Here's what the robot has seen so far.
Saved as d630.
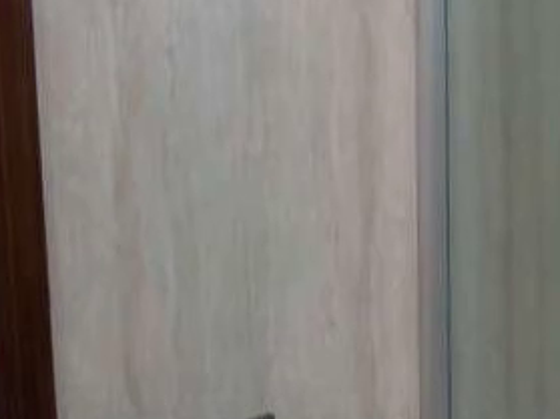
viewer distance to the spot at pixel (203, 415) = 83.6 cm.
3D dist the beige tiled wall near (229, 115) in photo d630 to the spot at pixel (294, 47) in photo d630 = 10.6 cm.
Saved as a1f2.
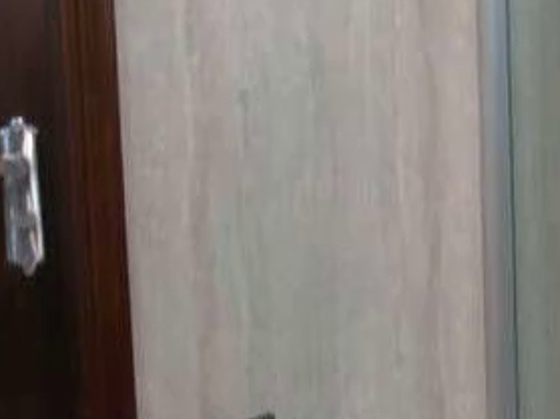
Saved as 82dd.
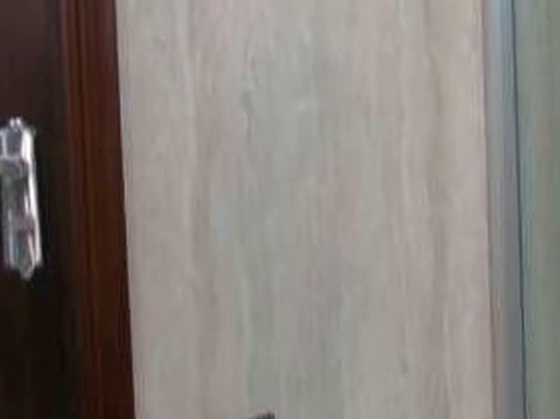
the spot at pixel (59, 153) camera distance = 77.8 cm.
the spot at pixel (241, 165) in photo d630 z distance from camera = 83.1 cm.
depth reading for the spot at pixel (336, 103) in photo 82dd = 82.4 cm.
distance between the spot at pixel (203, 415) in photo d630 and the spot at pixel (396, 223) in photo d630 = 31.7 cm.
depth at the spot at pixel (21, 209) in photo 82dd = 83.2 cm.
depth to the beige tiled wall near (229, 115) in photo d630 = 82.4 cm.
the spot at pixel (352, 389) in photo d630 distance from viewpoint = 88.7 cm.
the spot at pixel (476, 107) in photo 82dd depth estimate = 86.6 cm.
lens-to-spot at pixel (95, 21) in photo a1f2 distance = 76.6 cm.
